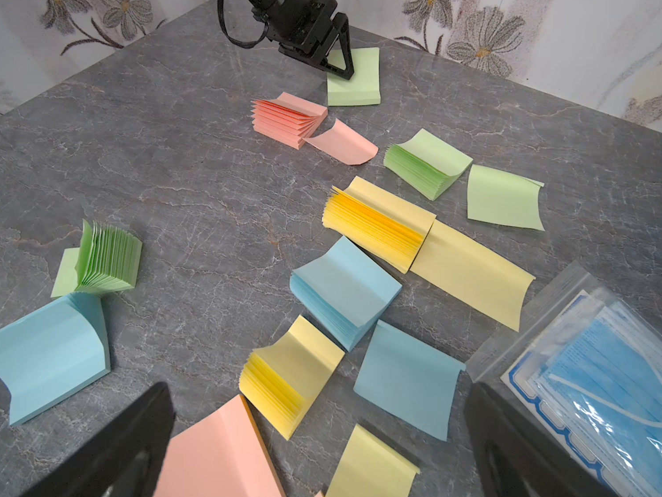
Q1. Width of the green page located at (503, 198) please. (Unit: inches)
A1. 3.1

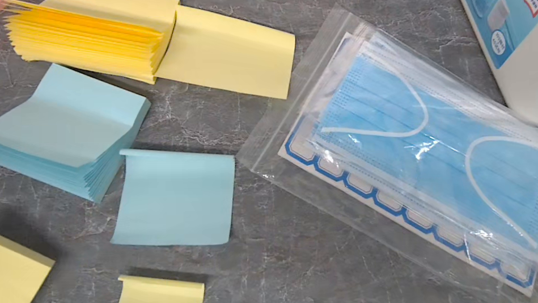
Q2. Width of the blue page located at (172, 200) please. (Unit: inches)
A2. 3.1

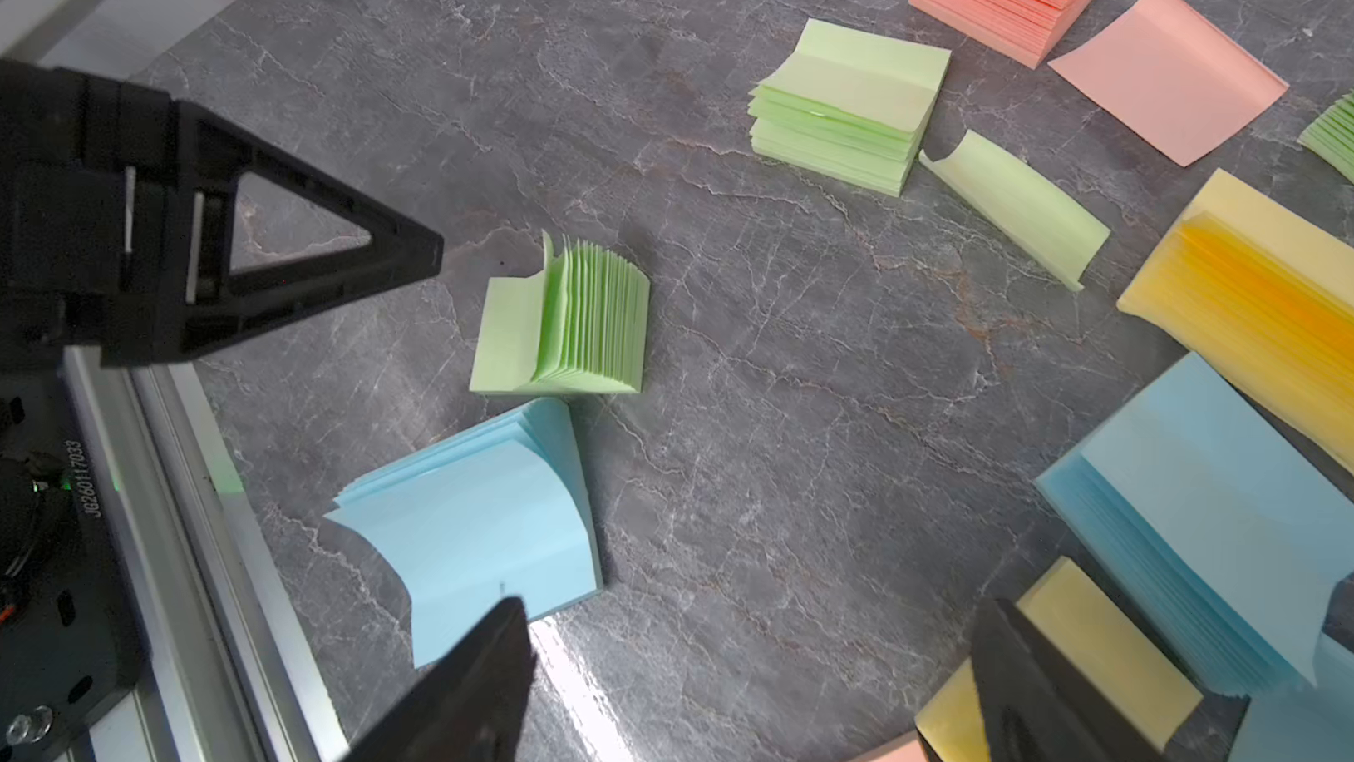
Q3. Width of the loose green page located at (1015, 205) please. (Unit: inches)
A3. 1.2

